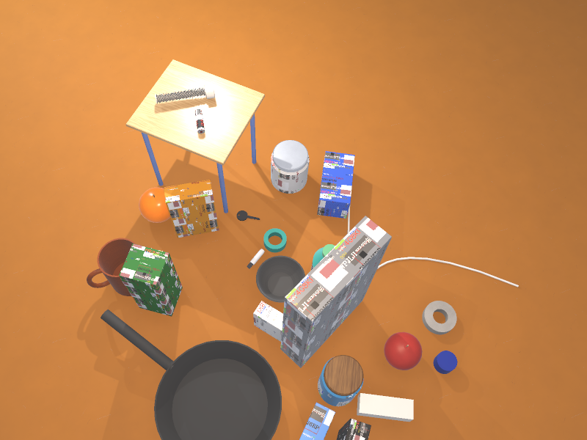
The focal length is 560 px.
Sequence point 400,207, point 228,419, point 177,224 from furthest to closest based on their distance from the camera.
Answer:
point 400,207, point 177,224, point 228,419

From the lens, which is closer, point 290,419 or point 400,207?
point 290,419

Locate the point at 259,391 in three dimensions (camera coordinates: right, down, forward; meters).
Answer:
(-0.068, 0.341, 1.106)

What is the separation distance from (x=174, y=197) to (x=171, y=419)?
42.9 cm

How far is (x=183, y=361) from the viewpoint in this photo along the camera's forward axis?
1.099 m

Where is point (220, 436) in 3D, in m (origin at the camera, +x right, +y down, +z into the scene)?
(-0.139, 0.414, 1.065)

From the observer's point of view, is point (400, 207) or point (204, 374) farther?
point (400, 207)

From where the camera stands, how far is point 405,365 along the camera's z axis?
1093 mm

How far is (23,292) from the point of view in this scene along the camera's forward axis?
1183 millimetres

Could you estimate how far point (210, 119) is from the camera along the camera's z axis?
1110 mm

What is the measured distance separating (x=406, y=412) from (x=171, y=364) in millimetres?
462

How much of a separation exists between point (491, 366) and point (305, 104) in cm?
76.7

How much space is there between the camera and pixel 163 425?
41.09 inches

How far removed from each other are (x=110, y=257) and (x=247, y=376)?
0.376 metres

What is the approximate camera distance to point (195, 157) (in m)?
1.355

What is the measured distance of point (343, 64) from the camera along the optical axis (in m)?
1.509

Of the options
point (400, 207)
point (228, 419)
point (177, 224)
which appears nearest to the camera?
point (228, 419)

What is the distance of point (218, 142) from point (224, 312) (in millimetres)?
360

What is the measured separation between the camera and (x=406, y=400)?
3.549 feet

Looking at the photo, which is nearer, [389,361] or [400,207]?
[389,361]

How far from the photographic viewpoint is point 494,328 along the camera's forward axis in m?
1.190

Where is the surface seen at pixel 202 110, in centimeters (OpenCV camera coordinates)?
(-18.2, -22.0, 111.9)

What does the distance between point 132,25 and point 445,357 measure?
1.185m
